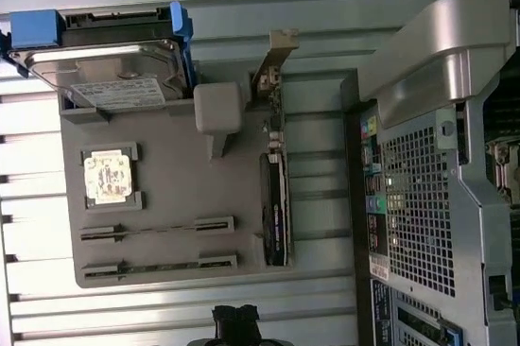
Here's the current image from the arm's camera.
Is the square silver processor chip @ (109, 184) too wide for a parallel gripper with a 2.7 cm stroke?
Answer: Yes
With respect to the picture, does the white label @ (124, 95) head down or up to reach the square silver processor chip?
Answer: Down
